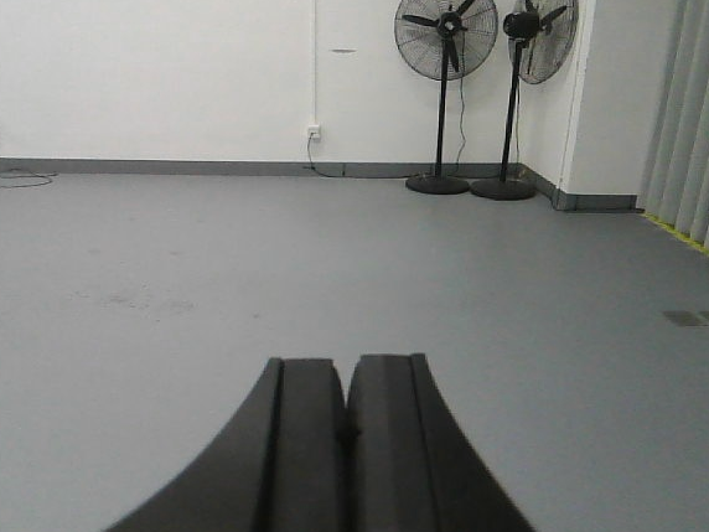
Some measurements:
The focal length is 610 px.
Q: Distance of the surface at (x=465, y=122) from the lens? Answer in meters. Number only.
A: 3.77
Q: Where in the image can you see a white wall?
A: (x=149, y=60)
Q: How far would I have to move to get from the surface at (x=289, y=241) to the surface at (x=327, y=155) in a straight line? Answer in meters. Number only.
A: 1.22
